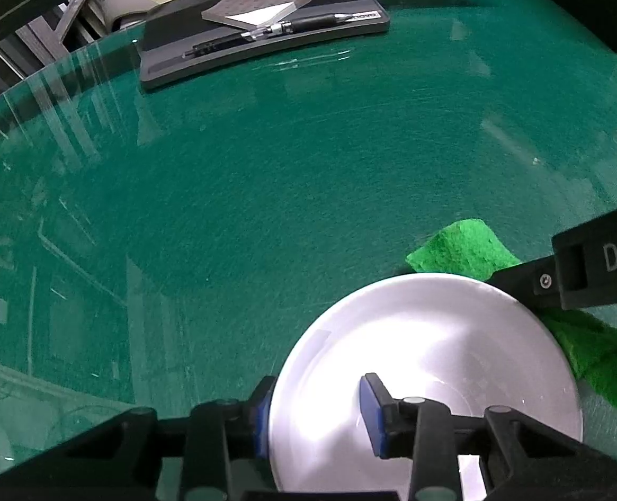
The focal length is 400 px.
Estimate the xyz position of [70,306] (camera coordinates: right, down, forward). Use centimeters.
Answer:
(-13.7, 2.9, 19.6)

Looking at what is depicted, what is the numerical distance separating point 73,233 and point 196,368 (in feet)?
0.417

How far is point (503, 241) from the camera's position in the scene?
18.7 centimetres

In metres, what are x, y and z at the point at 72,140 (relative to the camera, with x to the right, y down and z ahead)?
(-0.188, -0.092, 0.266)

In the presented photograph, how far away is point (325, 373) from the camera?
0.440 feet

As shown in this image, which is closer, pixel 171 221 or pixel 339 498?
pixel 339 498

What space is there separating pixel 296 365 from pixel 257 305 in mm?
65

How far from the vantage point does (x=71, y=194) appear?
237 mm

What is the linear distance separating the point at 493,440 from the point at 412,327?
0.069m

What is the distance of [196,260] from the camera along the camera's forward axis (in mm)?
200

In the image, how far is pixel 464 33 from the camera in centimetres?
28.3

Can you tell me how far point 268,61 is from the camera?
0.907 feet

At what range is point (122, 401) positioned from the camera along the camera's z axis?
16.8cm

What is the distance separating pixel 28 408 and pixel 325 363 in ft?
0.576

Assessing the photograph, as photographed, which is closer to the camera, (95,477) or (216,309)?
(95,477)

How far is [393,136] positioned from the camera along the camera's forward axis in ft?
0.746

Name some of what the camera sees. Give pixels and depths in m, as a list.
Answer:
- white bowl (427, 364): 0.142 m
